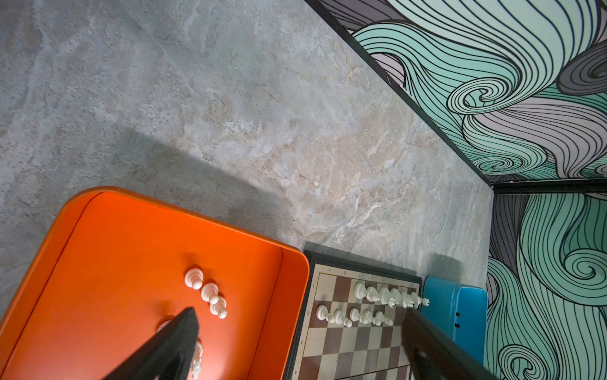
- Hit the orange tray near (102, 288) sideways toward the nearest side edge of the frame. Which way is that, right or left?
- left
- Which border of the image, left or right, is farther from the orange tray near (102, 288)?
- right
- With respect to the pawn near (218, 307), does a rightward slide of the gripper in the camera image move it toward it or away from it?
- away from it
